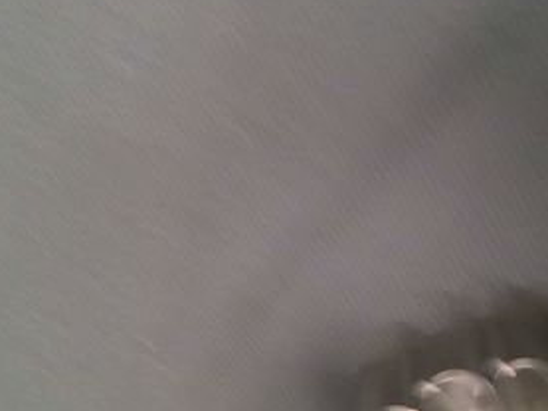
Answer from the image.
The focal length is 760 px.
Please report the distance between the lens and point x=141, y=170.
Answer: around 129 millimeters
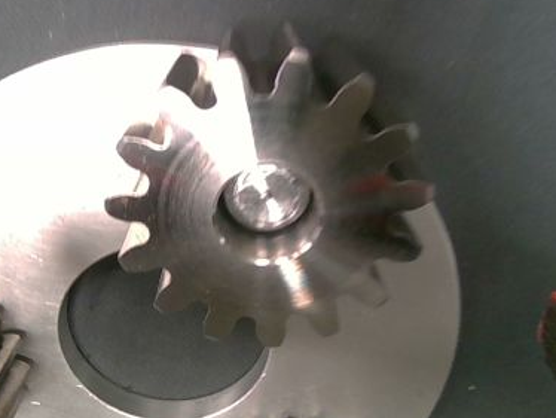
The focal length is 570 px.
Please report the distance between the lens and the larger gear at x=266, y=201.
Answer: around 95 millimeters
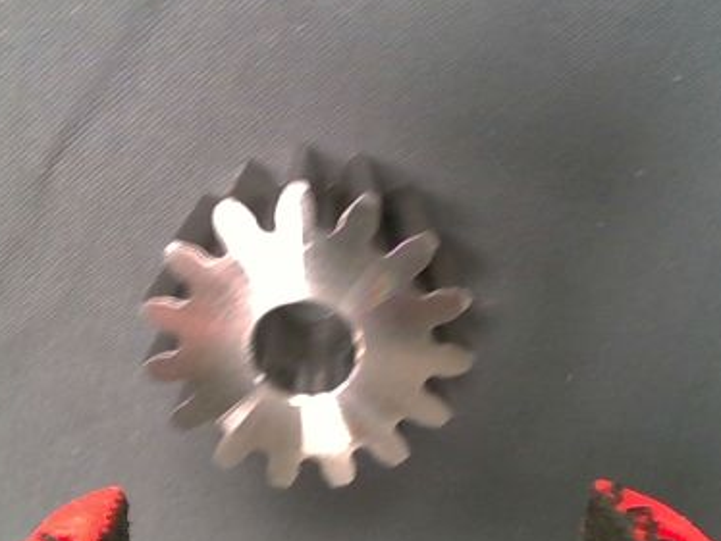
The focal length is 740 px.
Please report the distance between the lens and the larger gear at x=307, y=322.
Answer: around 118 millimeters
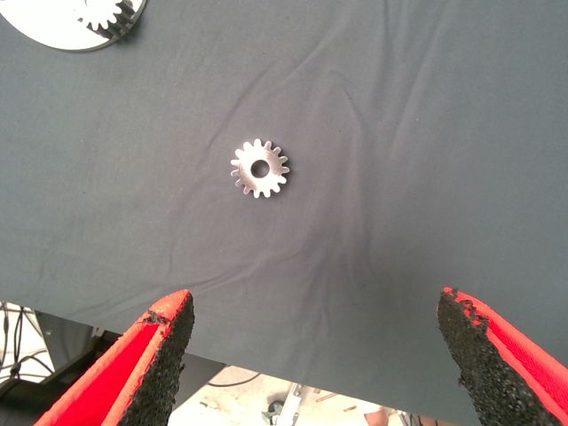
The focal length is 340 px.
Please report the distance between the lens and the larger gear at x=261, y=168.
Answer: around 304 millimeters
